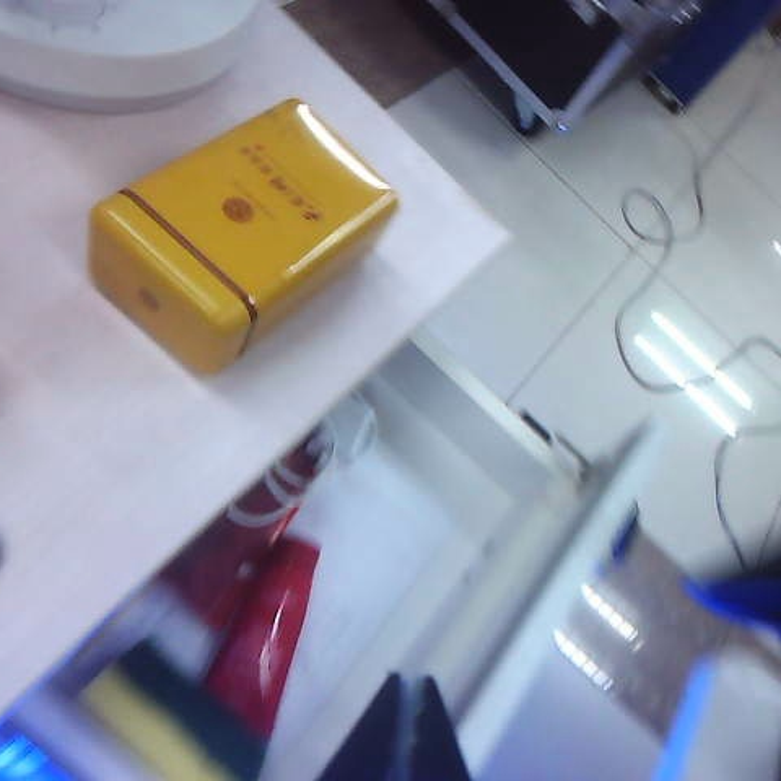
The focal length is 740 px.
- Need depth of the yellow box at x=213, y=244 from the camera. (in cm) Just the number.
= 34.0
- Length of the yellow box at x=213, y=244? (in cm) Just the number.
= 14.1
